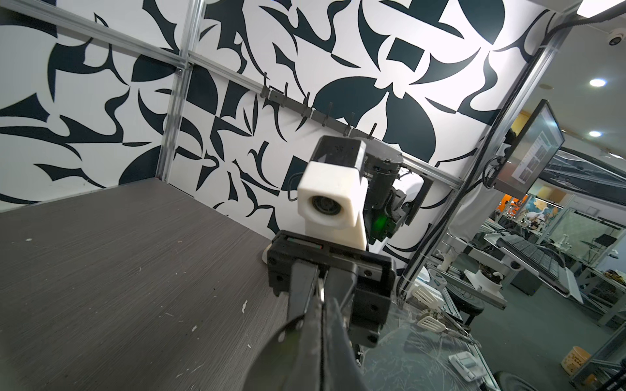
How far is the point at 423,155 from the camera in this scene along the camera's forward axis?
0.71 metres

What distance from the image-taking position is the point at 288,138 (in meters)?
0.78

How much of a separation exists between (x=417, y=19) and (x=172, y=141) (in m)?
0.93

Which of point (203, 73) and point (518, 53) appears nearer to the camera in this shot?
point (518, 53)

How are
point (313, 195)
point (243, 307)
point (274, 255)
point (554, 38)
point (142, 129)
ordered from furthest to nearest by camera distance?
point (142, 129), point (554, 38), point (243, 307), point (274, 255), point (313, 195)

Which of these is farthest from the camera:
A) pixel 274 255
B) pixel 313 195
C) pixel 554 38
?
pixel 554 38

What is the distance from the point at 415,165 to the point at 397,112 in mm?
168

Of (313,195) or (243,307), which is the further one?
(243,307)

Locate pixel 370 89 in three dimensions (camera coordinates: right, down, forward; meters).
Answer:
(0.158, -0.291, 0.697)

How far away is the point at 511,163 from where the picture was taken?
0.54m

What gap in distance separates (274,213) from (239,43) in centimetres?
57.2

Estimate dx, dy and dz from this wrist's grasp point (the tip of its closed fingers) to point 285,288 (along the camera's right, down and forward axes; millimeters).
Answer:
(-30, 31, 93)

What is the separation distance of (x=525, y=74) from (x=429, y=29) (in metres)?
0.29

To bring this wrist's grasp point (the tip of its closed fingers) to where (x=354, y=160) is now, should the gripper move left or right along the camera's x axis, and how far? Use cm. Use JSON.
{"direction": "right", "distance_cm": 2.0}

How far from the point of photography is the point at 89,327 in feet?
1.22

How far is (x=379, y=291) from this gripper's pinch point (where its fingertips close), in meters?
0.09

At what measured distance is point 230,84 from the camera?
0.78 metres

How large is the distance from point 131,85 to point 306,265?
82.5 centimetres

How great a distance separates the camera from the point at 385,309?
162 mm

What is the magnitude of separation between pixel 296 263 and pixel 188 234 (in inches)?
24.73

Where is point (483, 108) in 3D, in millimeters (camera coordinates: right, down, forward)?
(483, -220, 654)

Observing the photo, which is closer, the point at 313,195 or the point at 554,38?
the point at 313,195

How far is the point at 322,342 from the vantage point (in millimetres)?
72

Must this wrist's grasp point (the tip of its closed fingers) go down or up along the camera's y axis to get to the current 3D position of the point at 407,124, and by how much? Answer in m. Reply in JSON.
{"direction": "up", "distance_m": 0.237}

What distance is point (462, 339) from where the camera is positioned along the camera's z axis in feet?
2.36

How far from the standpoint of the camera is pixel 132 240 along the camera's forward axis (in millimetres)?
553

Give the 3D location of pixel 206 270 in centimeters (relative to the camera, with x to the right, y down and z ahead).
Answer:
(-29.6, 20.3, 56.5)
